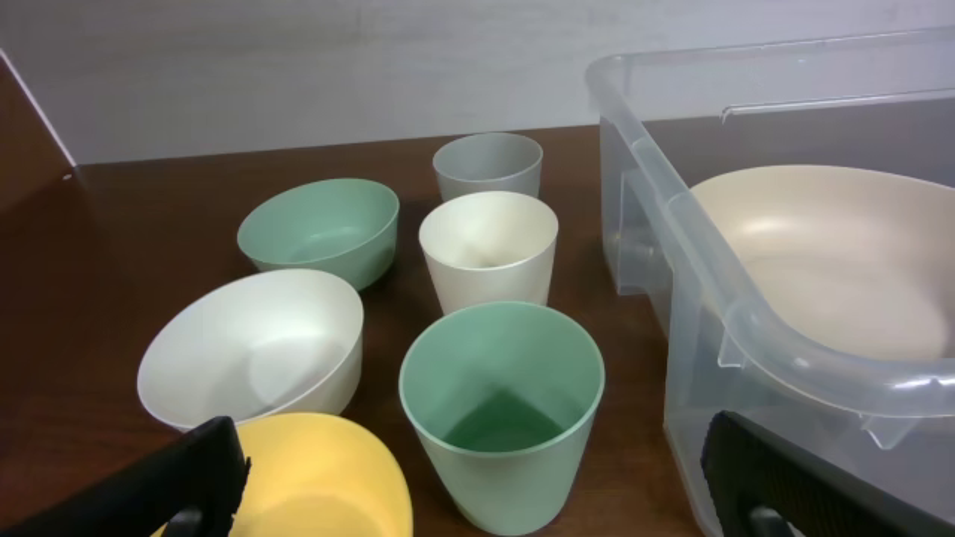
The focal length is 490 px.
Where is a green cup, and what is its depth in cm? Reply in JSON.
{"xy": [502, 367], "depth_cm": 23.2}
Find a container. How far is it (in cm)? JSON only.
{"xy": [840, 102], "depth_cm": 31.9}
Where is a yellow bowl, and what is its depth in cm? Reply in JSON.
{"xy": [326, 490], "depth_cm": 23.3}
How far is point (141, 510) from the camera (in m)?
0.067
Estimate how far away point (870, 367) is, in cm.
10.8
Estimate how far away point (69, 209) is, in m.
0.529
